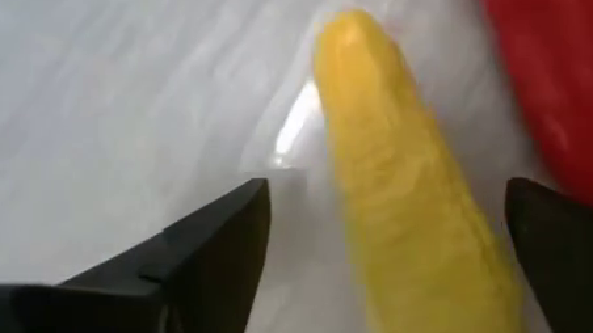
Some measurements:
Query: From the camera's view, does putting your hand on the right side of the red chilli at (x=581, y=57) and pushing move the red chilli at (x=581, y=57) toward the corn at (x=411, y=213)?
Result: yes
Query: Sweeping across the picture rightward, which of the red chilli at (x=581, y=57) or the corn at (x=411, y=213) gets touched last?
Result: the red chilli
